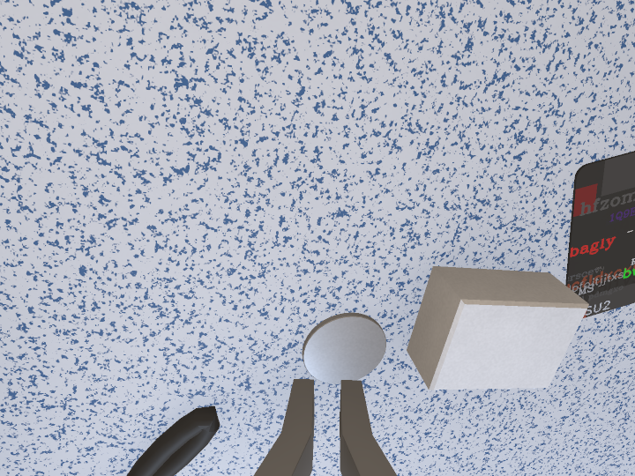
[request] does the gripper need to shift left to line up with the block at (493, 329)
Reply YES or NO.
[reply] NO.
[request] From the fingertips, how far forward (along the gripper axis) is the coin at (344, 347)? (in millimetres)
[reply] 8 mm.
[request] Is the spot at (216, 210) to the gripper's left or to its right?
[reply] Left.
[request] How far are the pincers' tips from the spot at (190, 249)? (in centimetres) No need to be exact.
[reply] 6 cm.
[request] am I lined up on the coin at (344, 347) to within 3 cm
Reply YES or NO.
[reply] YES.
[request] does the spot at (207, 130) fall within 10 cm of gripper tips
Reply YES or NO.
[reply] YES.
